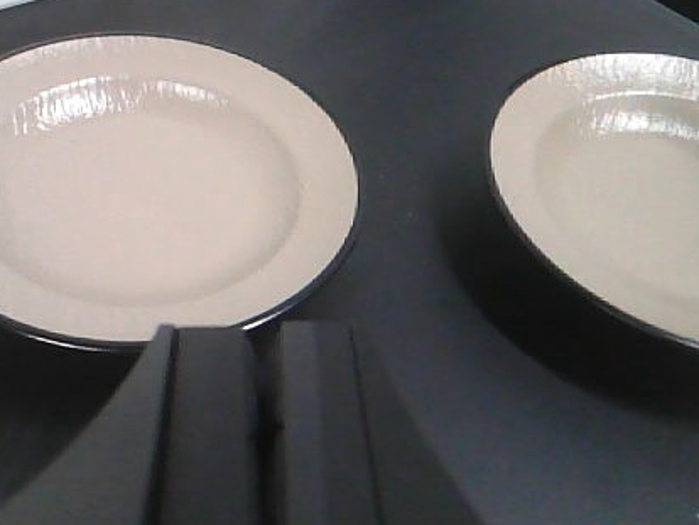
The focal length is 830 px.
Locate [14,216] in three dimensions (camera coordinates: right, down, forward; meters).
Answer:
(-0.159, -0.021, 0.385)

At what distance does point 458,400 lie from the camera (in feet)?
1.368

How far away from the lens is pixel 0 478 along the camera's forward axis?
1.142ft

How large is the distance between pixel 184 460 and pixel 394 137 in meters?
0.465

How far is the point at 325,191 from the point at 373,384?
0.316 meters

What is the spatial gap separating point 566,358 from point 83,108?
0.942 ft

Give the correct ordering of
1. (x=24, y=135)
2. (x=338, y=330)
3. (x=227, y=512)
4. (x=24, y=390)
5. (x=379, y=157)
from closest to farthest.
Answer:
(x=227, y=512), (x=338, y=330), (x=24, y=390), (x=24, y=135), (x=379, y=157)

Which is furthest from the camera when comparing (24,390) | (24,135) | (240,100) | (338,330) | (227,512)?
(240,100)

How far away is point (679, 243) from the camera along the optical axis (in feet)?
1.571

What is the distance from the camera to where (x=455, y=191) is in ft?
1.705

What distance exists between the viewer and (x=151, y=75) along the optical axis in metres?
0.463

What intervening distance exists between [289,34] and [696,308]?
1.102ft

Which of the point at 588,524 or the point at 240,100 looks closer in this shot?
the point at 588,524

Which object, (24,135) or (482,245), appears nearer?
(24,135)

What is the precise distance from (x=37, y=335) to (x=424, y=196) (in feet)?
0.854

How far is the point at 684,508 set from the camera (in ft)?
1.316

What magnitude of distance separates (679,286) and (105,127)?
313 mm

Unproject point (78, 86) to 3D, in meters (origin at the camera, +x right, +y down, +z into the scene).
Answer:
(-0.151, -0.097, 0.447)

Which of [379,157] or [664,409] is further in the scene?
[379,157]

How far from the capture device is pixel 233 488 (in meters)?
0.094

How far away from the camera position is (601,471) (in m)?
0.406

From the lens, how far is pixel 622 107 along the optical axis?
21.05 inches

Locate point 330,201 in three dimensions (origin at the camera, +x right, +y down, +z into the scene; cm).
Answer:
(-1.0, -3.0, 42.1)
